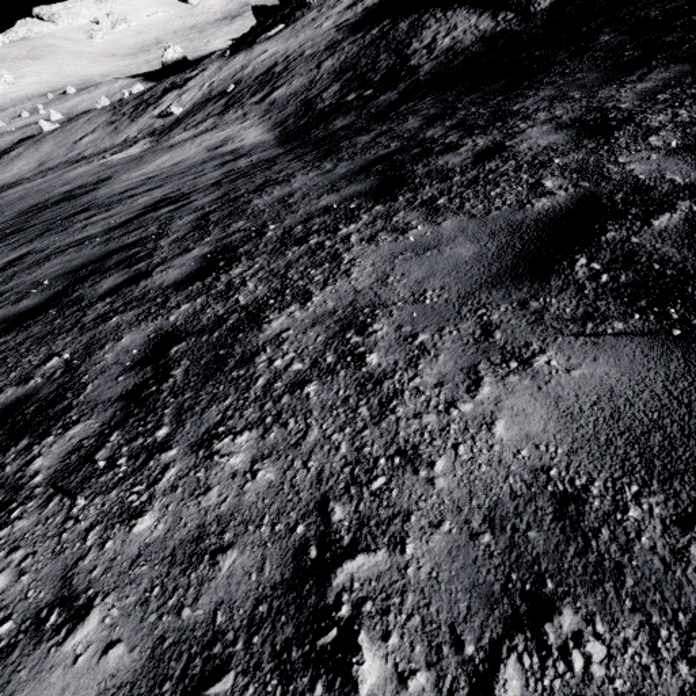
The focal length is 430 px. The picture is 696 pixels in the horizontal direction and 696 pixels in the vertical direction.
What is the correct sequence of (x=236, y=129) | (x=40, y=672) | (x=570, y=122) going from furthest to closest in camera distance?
1. (x=236, y=129)
2. (x=570, y=122)
3. (x=40, y=672)

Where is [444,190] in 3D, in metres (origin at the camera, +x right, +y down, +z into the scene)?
(0.91, -1.48, 4.08)

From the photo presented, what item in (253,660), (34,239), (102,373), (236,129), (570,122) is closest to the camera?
(253,660)

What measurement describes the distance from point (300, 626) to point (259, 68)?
33.0 metres

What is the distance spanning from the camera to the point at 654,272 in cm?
215

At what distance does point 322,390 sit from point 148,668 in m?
1.20

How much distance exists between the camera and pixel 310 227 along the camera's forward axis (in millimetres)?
4378

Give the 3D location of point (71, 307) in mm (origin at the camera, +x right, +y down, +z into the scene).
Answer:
(-2836, -418, 4417)

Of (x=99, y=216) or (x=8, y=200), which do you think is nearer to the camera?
(x=99, y=216)

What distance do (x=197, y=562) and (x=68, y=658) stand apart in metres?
0.44

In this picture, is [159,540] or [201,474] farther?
[201,474]

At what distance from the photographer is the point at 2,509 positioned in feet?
6.67

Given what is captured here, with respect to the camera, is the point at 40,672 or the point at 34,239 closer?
the point at 40,672

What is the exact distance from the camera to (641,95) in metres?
4.91

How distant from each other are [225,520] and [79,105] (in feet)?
299

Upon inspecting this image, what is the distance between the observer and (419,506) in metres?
1.46

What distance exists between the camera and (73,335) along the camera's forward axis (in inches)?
144

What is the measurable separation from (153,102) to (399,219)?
36651 millimetres

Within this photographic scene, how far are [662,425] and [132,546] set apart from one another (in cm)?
194

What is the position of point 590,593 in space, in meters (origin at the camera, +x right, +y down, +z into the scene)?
(0.62, 0.63, 1.13)

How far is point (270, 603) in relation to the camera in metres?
1.33

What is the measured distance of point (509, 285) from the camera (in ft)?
7.94

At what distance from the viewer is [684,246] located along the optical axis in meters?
2.26
